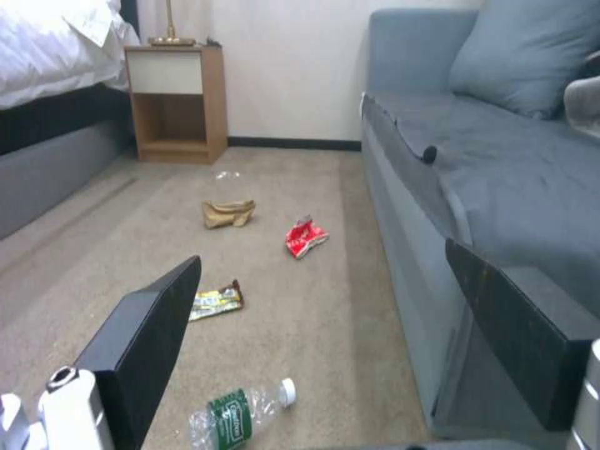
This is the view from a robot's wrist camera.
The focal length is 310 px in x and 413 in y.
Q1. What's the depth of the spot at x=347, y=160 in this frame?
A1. Approx. 172.6cm

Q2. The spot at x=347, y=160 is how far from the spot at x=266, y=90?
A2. Approx. 57.1cm

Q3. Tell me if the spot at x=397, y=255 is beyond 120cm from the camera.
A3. No

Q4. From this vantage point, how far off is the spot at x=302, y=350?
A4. Approx. 65.6cm

